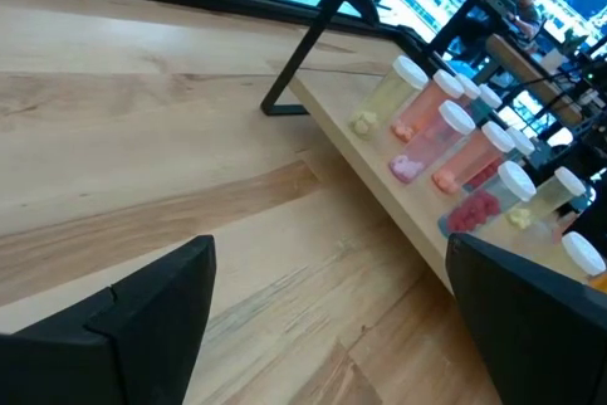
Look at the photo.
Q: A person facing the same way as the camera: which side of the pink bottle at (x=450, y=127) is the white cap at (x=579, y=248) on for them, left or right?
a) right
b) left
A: a)
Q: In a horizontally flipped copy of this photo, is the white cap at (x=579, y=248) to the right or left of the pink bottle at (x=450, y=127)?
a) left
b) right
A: a)
